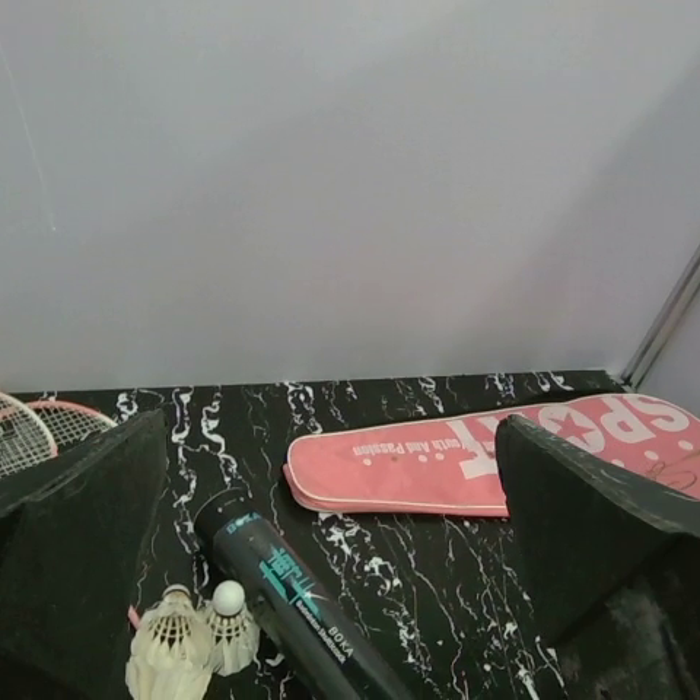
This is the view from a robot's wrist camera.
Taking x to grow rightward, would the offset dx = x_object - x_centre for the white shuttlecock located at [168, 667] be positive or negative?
negative

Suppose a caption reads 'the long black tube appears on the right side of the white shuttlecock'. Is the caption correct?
yes

